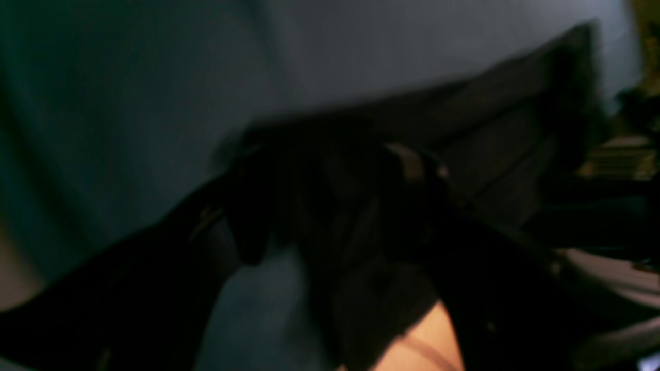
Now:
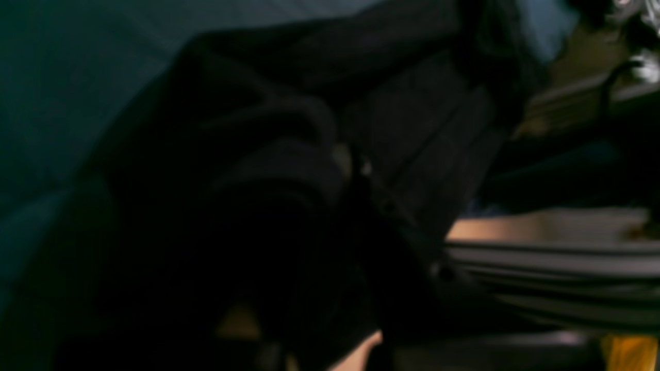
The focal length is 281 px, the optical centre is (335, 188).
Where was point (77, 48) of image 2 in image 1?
[340, 98]
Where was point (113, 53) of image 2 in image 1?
[353, 102]
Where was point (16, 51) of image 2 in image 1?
[318, 98]
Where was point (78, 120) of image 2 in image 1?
[334, 139]
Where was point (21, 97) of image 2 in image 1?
[315, 123]
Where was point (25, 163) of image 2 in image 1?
[311, 159]
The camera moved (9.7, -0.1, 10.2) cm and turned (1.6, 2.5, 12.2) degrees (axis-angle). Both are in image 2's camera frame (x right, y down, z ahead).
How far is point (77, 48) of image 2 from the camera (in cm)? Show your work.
Same point in image 1: (340, 98)
Lens distortion: small
Corrected for the turn = (340, 98) rotated by (-1.6, -2.5, -12.2) degrees = (310, 109)
Shift in x = 310 − 77 = 233 px
Pixels from centre = 310 − 335 = -25 px
Depth = (focal length × move right − pixels from centre × move ahead) / shift = (281 × 9.7 − (-25) × 10.2) / 233 = (2725.7 − (-255)) / 233 = 2980.7 / 233 = 12.8 cm
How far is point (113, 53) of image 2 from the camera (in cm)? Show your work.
Same point in image 1: (353, 102)
Lens distortion: small
Corrected for the turn = (353, 102) rotated by (-1.6, -2.5, -12.2) degrees = (323, 110)
Shift in x = 323 − 113 = 210 px
Pixels from centre = 323 − 335 = -12 px
Depth = (focal length × move right − pixels from centre × move ahead) / shift = (281 × 9.7 − (-12) × 10.2) / 210 = (2725.7 − (-122.4)) / 210 = 2848.1 / 210 = 13.6 cm
